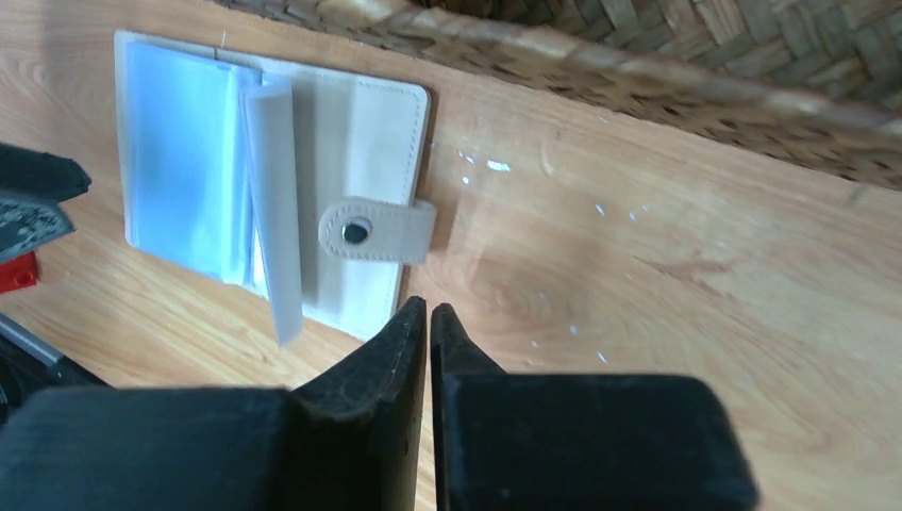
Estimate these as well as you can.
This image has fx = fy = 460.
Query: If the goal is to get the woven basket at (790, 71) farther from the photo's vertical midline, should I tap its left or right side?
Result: Left
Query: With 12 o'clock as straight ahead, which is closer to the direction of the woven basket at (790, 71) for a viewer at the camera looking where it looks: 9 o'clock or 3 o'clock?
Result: 3 o'clock
